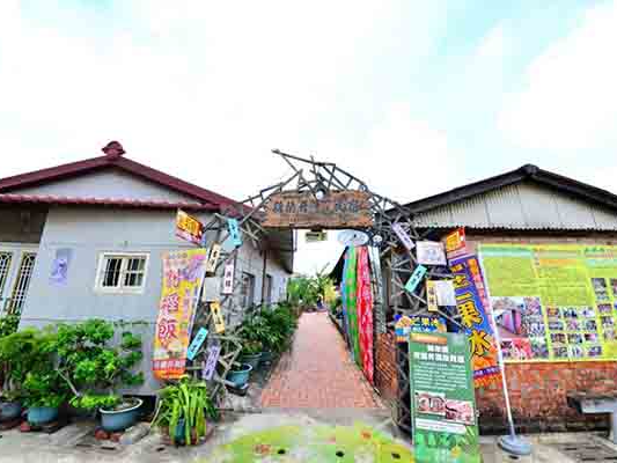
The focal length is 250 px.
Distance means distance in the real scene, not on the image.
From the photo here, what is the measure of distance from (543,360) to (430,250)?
2309 mm

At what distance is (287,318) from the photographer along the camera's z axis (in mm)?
8390

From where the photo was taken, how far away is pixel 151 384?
4007 mm

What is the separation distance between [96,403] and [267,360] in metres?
3.76

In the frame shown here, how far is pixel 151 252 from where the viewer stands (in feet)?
14.5

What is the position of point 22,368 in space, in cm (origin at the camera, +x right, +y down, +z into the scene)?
(-404, 195, 357)

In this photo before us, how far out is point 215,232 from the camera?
4568mm

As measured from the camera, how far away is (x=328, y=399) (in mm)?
4469

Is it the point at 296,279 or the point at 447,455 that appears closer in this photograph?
the point at 447,455

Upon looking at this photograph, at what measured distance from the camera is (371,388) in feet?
16.4

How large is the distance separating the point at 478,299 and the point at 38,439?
6359 millimetres

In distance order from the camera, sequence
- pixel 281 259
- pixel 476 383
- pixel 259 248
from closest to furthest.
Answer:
1. pixel 476 383
2. pixel 259 248
3. pixel 281 259

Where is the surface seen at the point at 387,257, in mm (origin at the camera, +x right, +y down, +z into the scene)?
(1517, 510, 4740)

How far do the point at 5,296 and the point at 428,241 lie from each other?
7.89 meters

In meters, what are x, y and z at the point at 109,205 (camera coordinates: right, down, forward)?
(-3.51, -0.45, 4.42)

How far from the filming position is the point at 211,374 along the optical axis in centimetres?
366

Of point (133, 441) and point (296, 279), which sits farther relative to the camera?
point (296, 279)

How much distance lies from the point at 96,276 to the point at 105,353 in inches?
55.6

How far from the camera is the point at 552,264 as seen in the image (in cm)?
379

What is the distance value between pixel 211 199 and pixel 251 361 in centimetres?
373

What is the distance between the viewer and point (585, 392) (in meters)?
3.52

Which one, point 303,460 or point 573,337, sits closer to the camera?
point 303,460

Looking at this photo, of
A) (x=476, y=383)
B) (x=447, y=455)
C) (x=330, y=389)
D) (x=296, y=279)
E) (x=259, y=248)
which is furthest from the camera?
(x=296, y=279)
